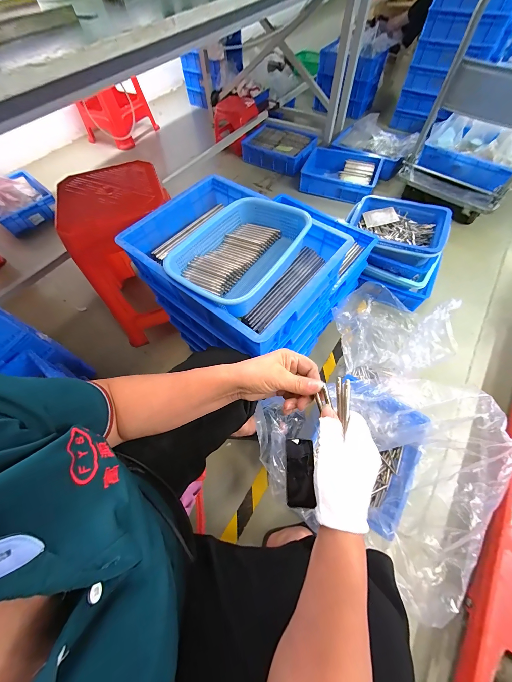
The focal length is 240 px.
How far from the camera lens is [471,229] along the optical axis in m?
1.251

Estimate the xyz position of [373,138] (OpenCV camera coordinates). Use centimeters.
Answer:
(67.5, -116.0, 136.7)

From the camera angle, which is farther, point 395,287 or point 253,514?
point 395,287

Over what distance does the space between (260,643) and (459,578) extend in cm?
43.6

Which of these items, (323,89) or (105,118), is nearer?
(105,118)

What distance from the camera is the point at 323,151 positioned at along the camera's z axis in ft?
4.628

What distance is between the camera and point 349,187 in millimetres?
1285

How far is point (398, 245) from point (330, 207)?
71.8cm

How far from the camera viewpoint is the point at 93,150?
168.9 cm

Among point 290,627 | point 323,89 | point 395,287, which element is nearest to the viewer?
point 290,627

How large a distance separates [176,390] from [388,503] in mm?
623

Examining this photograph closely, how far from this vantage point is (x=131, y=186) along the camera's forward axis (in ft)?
2.216

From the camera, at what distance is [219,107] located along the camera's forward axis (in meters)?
1.535

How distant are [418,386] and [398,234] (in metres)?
0.607

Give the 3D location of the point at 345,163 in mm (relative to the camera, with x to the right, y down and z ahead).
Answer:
(531, -1058, 1419)

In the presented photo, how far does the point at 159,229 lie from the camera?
55.7 cm

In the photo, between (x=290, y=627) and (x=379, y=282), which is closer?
(x=290, y=627)

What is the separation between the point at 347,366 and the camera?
0.828m

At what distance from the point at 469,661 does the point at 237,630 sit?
0.607 m

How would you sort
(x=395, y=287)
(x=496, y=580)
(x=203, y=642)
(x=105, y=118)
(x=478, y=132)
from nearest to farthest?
1. (x=203, y=642)
2. (x=496, y=580)
3. (x=395, y=287)
4. (x=478, y=132)
5. (x=105, y=118)

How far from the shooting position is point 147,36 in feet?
1.404

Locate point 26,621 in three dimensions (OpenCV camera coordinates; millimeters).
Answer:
(-136, 167, 142)

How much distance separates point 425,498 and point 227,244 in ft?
2.928
